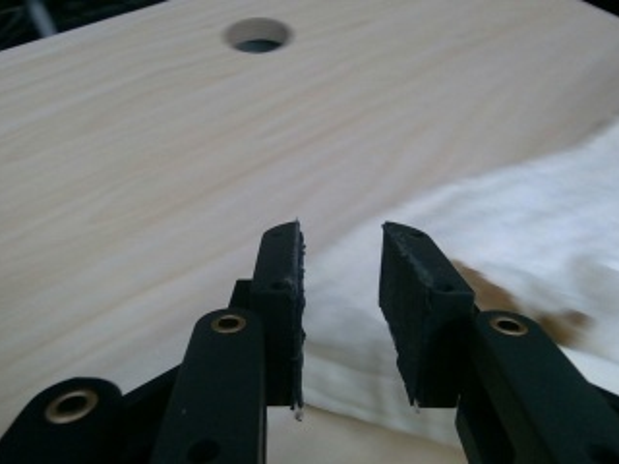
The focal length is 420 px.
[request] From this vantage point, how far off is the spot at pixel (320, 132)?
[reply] Approx. 24.6 centimetres
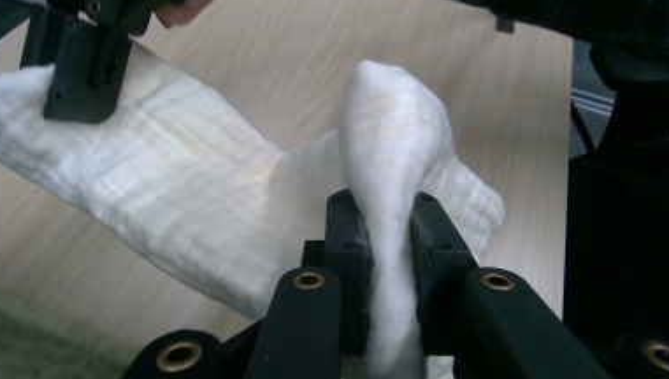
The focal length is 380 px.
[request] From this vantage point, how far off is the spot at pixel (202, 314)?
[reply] Approx. 27.2 centimetres
